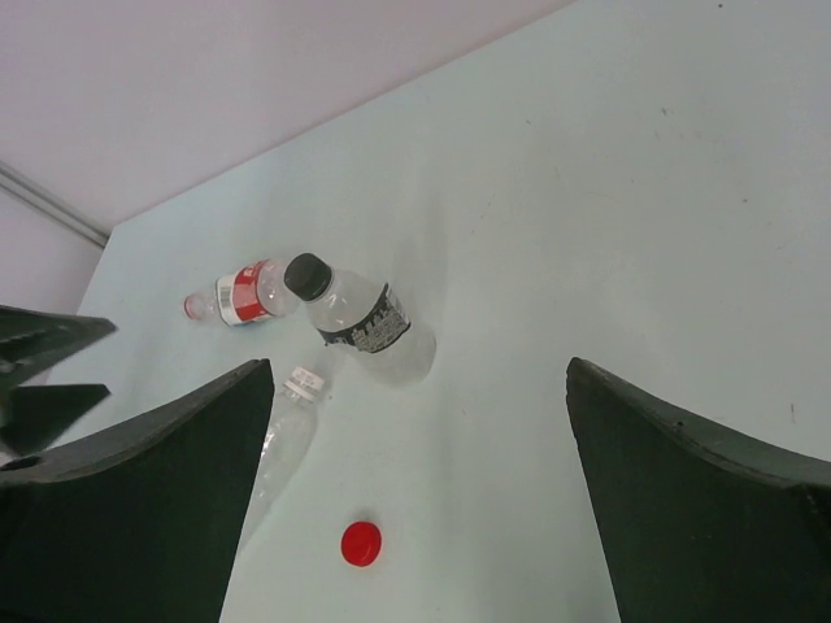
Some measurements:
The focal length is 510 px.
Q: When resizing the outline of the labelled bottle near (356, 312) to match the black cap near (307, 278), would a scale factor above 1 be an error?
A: yes
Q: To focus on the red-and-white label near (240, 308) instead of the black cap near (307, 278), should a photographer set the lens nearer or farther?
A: farther
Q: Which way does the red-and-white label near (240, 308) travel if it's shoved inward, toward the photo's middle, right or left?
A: right
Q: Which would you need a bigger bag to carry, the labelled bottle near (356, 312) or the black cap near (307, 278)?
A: the labelled bottle
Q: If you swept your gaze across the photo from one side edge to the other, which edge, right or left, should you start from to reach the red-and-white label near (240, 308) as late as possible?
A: right
